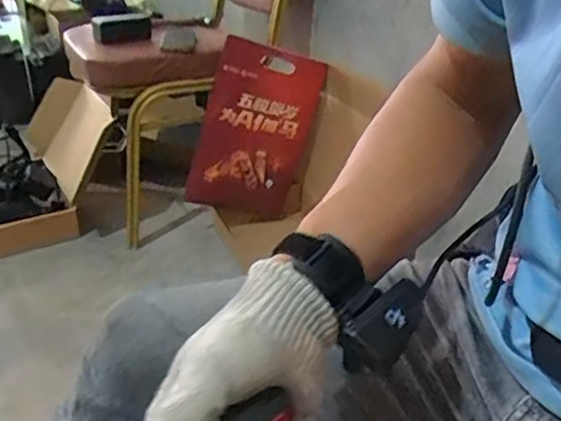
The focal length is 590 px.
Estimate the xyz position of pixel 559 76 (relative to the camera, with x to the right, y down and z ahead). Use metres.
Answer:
(0.125, -0.060, 0.264)

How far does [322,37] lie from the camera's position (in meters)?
1.49

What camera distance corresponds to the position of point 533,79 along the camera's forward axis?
28.7 cm

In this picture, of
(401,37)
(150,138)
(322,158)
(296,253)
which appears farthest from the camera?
(322,158)

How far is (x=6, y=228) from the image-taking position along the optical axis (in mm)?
1184

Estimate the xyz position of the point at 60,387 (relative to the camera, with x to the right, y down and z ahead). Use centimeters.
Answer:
(-38.2, 30.7, 101.9)

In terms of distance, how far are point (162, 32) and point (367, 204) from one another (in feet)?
3.70

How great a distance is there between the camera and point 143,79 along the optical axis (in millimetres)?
1119

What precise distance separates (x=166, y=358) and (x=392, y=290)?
254 mm

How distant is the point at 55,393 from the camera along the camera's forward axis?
1.00 m

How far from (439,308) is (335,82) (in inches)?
40.90

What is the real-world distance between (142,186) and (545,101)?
1.21 m

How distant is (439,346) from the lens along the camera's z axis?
0.46 m

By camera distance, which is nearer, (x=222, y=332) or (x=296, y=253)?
(x=222, y=332)

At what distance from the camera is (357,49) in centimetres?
123.2

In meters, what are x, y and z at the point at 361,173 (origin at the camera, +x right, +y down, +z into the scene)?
(0.057, -0.026, 0.413)

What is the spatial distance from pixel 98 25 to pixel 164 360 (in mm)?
927

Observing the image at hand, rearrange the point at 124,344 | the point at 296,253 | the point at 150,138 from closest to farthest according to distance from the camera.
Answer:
the point at 296,253 < the point at 124,344 < the point at 150,138

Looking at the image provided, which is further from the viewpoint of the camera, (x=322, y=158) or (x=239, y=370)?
(x=322, y=158)

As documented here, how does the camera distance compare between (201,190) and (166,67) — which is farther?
(201,190)

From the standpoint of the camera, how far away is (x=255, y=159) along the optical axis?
4.570 ft

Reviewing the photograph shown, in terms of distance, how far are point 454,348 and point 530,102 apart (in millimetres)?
226

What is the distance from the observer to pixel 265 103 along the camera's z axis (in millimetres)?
1372
